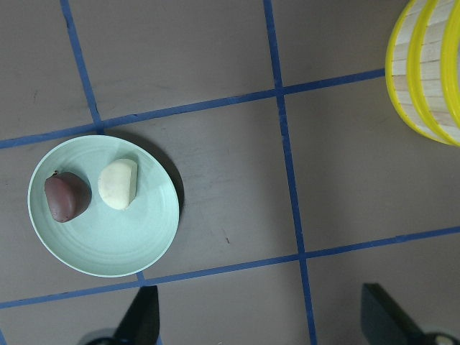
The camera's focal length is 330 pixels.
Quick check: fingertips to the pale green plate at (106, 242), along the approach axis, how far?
0.307 m
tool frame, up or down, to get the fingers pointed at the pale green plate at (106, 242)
down
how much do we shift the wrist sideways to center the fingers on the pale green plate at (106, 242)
0.192 m left
